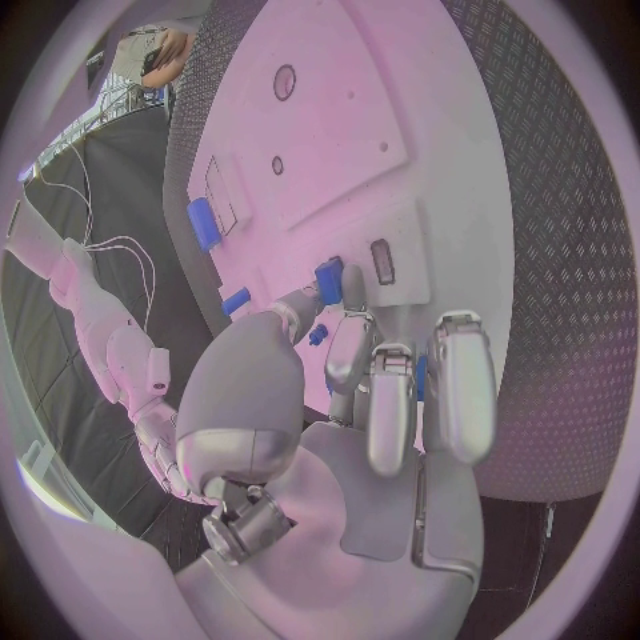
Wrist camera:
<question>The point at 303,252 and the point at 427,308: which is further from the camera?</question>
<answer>the point at 303,252</answer>
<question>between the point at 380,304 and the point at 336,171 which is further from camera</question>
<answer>the point at 380,304</answer>
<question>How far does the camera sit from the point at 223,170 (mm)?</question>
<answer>143 millimeters</answer>
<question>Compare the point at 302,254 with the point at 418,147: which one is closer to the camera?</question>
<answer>the point at 418,147</answer>
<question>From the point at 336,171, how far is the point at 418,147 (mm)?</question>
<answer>49 millimeters</answer>
